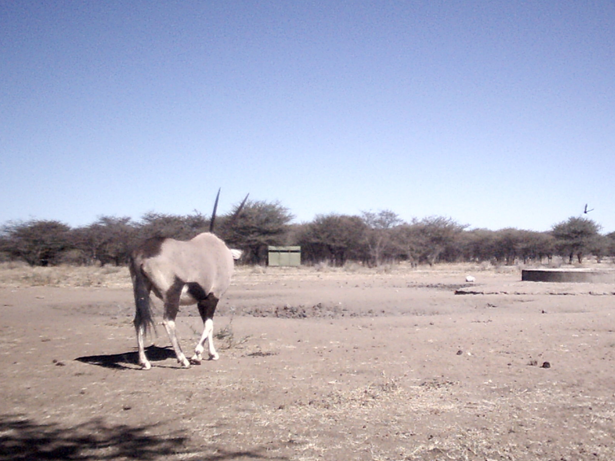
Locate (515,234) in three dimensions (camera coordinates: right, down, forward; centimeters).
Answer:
(2392, 54, 6097)

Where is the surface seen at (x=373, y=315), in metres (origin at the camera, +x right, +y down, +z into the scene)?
(1.65, 2.14, 13.39)

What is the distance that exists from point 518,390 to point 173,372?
13.5 feet

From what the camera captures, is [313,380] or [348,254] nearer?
[313,380]

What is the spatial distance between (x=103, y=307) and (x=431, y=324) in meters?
9.17

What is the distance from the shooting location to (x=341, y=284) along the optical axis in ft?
80.4

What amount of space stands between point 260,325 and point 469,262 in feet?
171

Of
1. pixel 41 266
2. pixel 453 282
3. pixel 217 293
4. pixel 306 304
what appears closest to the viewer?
pixel 217 293

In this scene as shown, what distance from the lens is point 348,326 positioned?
441 inches

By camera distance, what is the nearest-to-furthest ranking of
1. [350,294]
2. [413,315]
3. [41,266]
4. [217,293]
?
[217,293] < [413,315] < [350,294] < [41,266]

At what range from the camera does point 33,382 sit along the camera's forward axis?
6.16m

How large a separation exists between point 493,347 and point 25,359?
22.4 feet

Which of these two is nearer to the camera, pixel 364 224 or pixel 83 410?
pixel 83 410

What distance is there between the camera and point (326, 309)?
47.7ft

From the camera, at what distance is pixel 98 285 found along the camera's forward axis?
23056 millimetres

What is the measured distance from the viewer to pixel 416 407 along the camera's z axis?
197 inches

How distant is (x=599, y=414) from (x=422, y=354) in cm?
321

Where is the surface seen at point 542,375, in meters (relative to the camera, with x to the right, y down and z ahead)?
(2.77, 1.72, 6.29)

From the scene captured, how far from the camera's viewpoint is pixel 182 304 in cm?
772

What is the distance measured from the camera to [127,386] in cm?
602

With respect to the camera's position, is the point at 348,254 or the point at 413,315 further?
the point at 348,254

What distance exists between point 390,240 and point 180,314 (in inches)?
1713

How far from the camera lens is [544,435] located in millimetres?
4196
